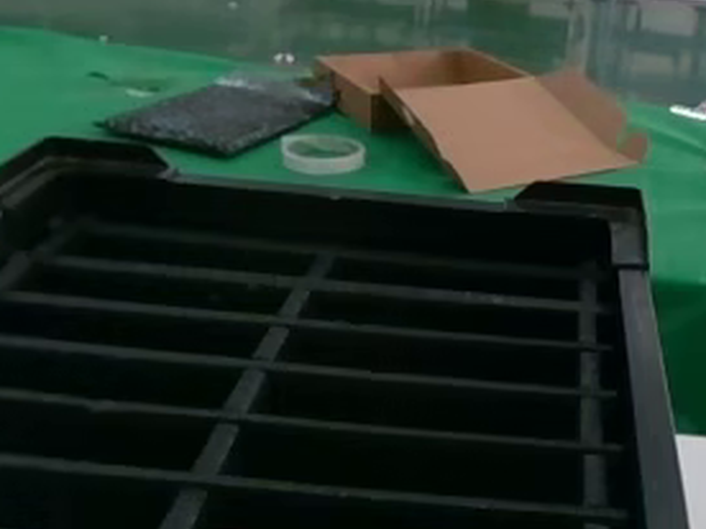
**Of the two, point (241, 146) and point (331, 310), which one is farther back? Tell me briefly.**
point (241, 146)

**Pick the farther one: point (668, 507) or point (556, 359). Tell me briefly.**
Point (556, 359).

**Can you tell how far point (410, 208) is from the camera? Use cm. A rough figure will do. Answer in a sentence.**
The depth is 55 cm.

